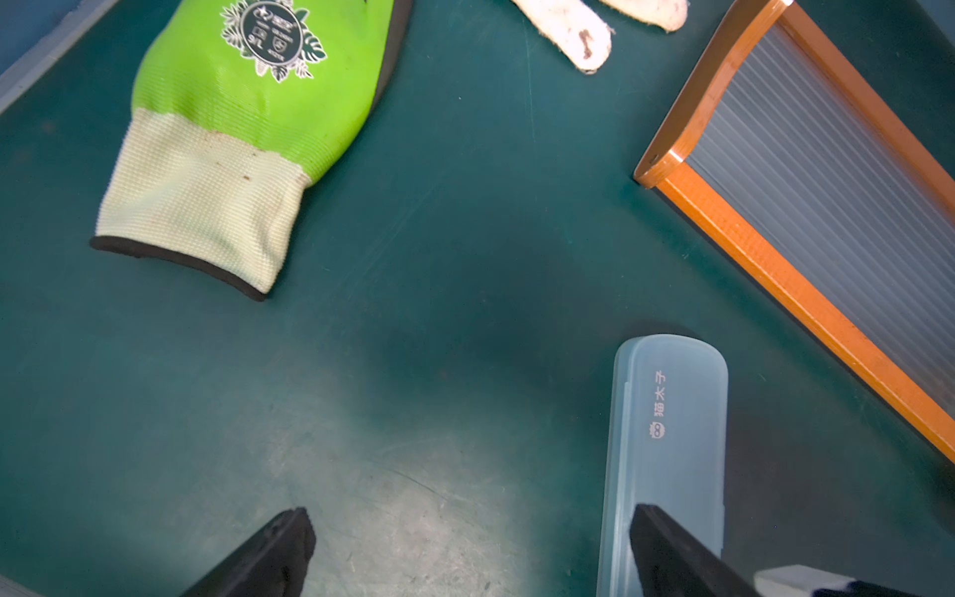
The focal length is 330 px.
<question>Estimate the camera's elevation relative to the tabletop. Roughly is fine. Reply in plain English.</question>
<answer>The lens's height over the tabletop is 19 cm.</answer>
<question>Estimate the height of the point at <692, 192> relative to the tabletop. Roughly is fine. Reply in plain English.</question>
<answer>Relative to the tabletop, the height of the point at <692, 192> is 2 cm.</answer>
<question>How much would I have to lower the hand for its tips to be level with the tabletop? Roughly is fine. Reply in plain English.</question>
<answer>To bring its tips level with the tabletop, the hand must descend 9 cm.</answer>
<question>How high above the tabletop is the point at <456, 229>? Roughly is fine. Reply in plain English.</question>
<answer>The point at <456, 229> is 0 cm above the tabletop.</answer>
